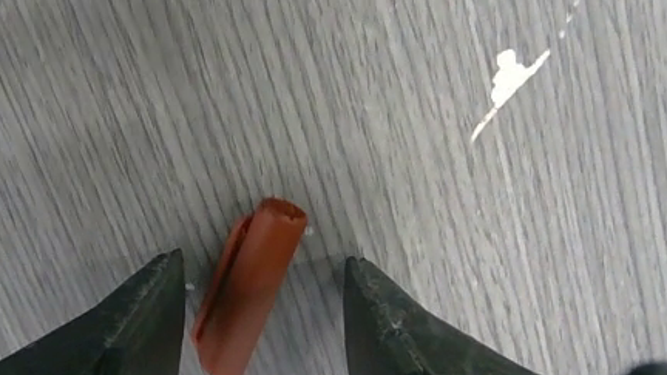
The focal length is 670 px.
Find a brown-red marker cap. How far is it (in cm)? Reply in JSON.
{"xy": [263, 239], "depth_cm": 14.2}
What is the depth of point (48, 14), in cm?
13.3
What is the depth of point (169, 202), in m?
0.146
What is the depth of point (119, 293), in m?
0.113
